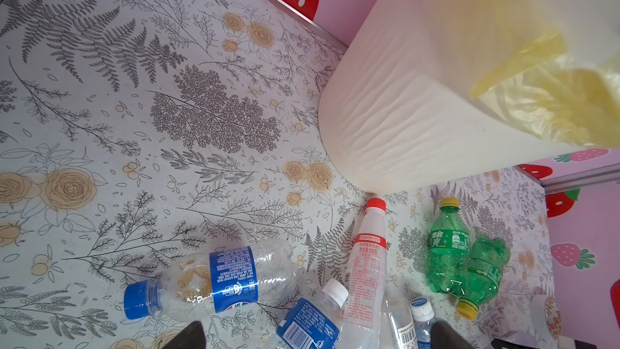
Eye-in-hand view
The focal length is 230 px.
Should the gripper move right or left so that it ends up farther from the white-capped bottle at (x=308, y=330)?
right

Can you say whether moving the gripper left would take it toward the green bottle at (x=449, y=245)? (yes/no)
no

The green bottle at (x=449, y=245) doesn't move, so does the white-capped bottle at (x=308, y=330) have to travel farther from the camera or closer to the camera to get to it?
farther

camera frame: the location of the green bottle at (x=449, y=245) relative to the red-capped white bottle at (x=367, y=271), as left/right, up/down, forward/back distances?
right 157 mm / up 15 mm / forward 88 mm

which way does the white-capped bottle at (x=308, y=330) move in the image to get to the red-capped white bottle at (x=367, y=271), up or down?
up

